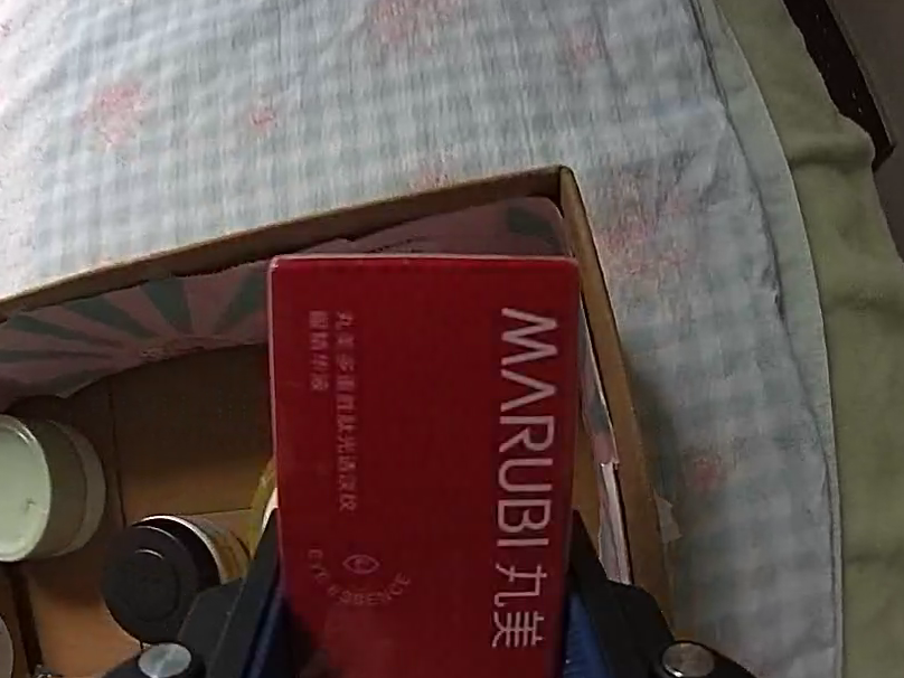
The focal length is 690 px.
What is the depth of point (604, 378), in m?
0.178
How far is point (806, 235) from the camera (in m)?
0.263
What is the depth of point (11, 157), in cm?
35.8
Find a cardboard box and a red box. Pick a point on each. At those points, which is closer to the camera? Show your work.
Cardboard box: at (179, 429), depth ≈ 30.5 cm
Red box: at (421, 377), depth ≈ 8.9 cm
Comparison: 8.9 < 30.5
Answer: red box
